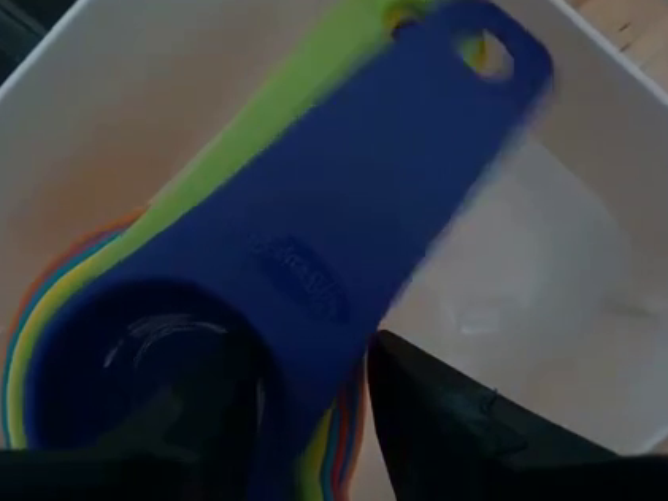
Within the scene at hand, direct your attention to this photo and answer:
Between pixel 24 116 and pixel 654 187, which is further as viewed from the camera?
pixel 654 187

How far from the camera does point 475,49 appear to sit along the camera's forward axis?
0.090 meters

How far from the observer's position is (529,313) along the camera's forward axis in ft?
0.543

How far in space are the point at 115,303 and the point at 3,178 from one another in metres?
0.036

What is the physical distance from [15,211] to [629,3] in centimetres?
18.3

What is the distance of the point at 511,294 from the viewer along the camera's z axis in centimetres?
16.6

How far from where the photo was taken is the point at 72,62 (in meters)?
0.094

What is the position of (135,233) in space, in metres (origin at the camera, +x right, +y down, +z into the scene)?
(-0.036, -0.003, 0.091)

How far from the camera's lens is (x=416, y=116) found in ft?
0.287

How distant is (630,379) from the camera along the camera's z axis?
166 millimetres

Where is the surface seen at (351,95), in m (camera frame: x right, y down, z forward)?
(0.003, -0.026, 0.090)

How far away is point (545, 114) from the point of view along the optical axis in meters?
0.169

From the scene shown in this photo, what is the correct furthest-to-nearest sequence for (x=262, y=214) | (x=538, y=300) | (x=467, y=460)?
(x=538, y=300) → (x=262, y=214) → (x=467, y=460)

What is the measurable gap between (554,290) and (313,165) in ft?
0.357

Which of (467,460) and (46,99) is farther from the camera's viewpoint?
(46,99)

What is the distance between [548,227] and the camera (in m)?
0.166

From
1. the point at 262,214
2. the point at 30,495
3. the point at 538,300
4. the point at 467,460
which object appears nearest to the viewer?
the point at 30,495

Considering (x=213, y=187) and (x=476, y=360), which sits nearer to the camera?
(x=213, y=187)

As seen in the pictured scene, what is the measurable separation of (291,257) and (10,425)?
6.5 centimetres

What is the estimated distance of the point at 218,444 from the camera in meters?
0.061

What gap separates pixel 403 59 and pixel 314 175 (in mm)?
25

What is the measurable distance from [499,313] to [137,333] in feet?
0.369

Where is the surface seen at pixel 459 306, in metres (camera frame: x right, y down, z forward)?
(0.039, 0.018, 0.166)
